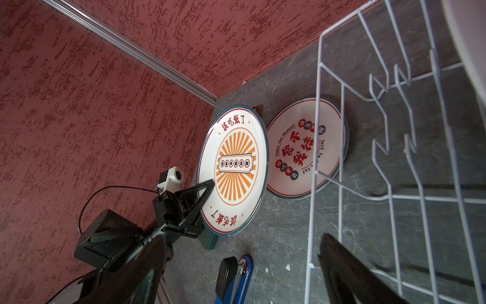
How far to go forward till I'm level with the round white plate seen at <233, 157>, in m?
Still 0.201 m.
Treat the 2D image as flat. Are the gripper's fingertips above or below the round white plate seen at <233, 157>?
In the 2D image, the gripper's fingertips are below the round white plate seen at <233, 157>.
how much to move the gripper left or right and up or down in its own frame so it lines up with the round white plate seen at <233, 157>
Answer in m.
The gripper should go 0.008 m to the left and 0.063 m down.
